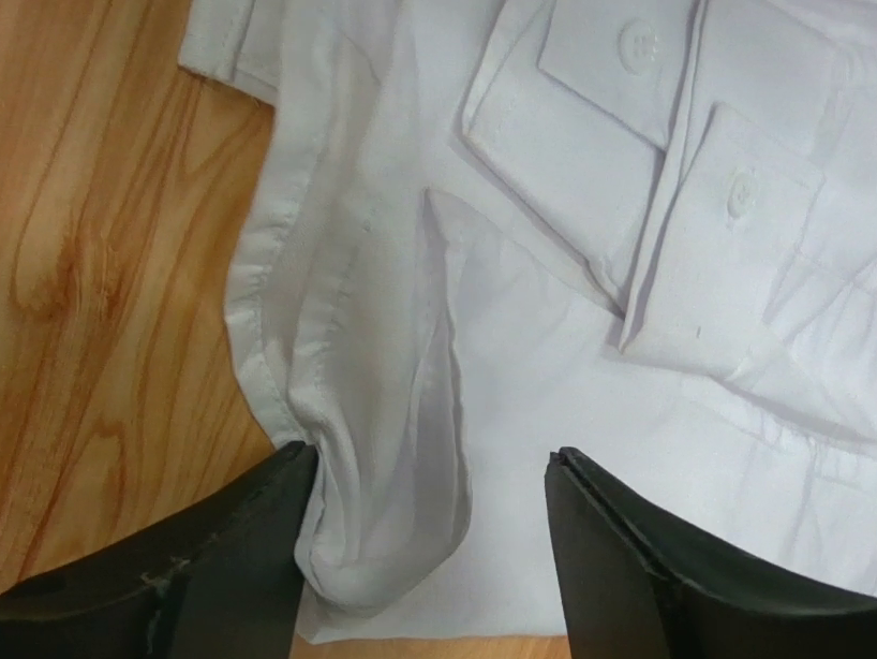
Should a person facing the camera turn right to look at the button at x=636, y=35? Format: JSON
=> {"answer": "no"}
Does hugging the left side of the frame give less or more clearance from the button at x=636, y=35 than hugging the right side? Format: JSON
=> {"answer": "more"}
